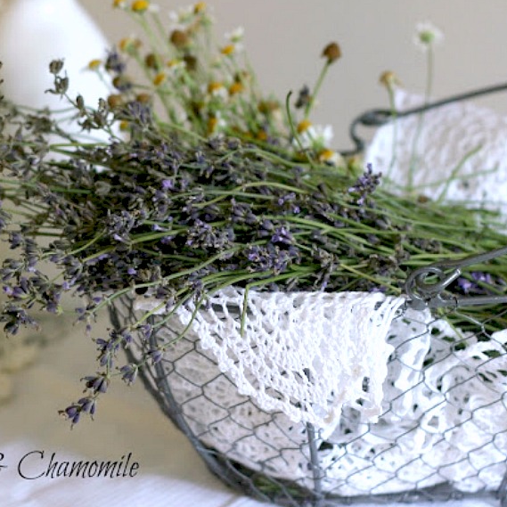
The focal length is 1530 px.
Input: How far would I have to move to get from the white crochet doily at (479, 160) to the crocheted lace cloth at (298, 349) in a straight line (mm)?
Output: 278 millimeters
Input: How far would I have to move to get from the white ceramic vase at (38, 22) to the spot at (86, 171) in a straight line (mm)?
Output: 242 millimeters
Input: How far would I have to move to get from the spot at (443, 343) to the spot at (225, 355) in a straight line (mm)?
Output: 130 millimeters
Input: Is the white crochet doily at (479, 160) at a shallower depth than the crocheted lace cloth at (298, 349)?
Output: No
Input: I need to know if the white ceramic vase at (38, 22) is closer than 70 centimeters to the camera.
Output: No
